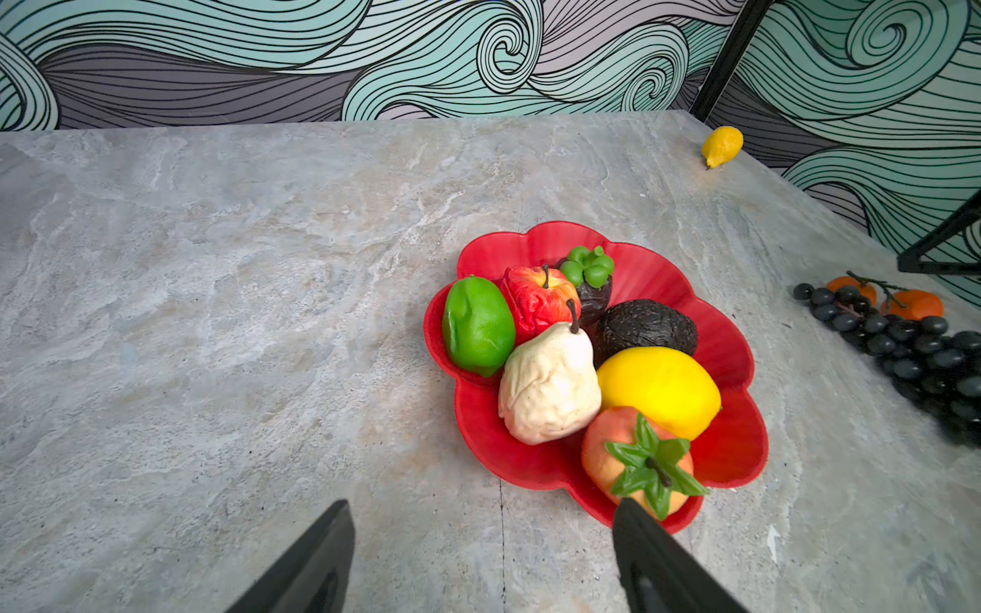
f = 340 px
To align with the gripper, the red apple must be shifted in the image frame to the left.
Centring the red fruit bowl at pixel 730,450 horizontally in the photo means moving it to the left.
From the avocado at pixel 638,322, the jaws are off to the left as seen in the photo.
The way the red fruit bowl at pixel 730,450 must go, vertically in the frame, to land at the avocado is up.
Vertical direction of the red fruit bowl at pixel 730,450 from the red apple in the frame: down
